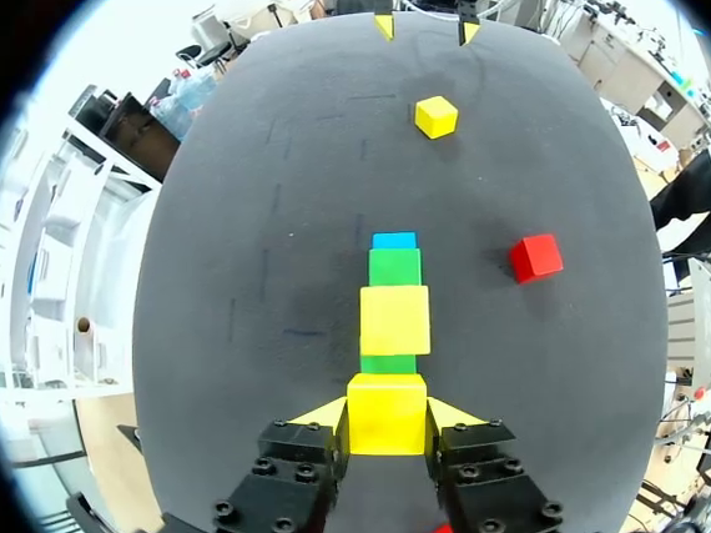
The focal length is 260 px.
Prompt: Which object, the yellow cube @ column 394, row 311 or the red cube @ column 536, row 259, has more distance to the camera? Reply in plain English.
Response: For the yellow cube @ column 394, row 311 versus the red cube @ column 536, row 259, the deeper object is the red cube.

Prompt: Estimate the distance from the camera to the green cube @ column 392, row 265. Reply in plain English.
Response: The distance from the camera to the green cube @ column 392, row 265 is 150 mm.

Prompt: What's the minimum gripper opening that fits around the yellow cube @ column 394, row 311? Reply in plain English.
Response: To grasp the yellow cube @ column 394, row 311, the gripper must open about 31 mm.

